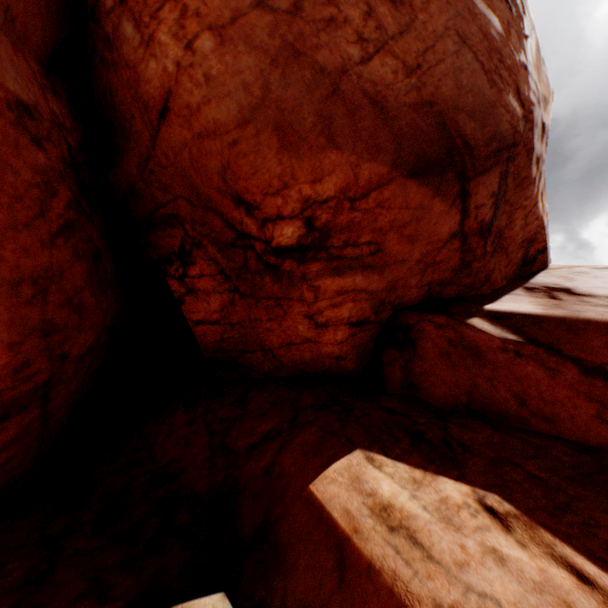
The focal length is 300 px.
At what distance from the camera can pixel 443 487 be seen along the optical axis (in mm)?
4008

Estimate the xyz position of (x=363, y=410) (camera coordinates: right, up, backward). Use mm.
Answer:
(1044, -1879, -5344)

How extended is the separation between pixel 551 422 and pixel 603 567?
80.3 inches

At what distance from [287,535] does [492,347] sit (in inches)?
176

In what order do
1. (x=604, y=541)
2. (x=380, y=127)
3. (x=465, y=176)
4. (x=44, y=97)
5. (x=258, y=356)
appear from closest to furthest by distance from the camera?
1. (x=604, y=541)
2. (x=44, y=97)
3. (x=380, y=127)
4. (x=465, y=176)
5. (x=258, y=356)

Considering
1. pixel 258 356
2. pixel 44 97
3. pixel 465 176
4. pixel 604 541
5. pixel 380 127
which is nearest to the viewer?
pixel 604 541

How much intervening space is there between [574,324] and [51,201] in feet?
27.6

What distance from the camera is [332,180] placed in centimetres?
503

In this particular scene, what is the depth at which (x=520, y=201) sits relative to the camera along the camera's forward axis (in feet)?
23.0

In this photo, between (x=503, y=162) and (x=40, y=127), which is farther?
(x=503, y=162)

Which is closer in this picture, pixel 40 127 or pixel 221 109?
pixel 40 127

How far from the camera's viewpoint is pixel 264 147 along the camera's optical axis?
4797 millimetres

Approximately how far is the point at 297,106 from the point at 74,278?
4232 mm

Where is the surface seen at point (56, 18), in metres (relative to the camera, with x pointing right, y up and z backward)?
(-3.38, 3.90, -4.15)

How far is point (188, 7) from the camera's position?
171 inches

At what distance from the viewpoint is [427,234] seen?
19.3ft

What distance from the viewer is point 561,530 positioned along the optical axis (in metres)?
3.53

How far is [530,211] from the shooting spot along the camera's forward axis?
752cm

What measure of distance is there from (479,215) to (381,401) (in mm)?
4240

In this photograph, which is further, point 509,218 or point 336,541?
point 509,218

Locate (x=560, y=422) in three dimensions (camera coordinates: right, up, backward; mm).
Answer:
(4061, -1869, -4805)

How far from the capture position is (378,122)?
511 centimetres

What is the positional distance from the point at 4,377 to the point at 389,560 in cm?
469
